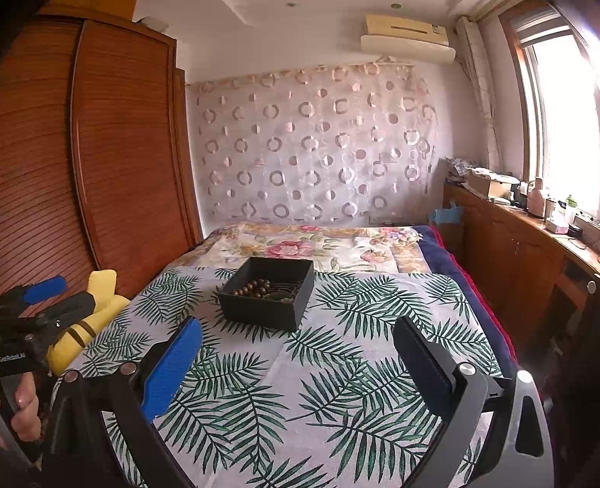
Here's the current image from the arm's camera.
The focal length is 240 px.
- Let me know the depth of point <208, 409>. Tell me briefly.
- Close to 8.4 inches.
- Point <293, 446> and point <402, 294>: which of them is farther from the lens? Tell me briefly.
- Point <402, 294> is farther.
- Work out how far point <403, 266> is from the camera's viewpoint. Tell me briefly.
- About 40.1 inches.
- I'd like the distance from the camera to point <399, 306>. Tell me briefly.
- That's 14.3 inches.
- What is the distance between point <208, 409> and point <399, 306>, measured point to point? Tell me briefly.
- About 12.9 inches, straight-line.
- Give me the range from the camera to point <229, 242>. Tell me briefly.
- The depth is 53.3 inches.
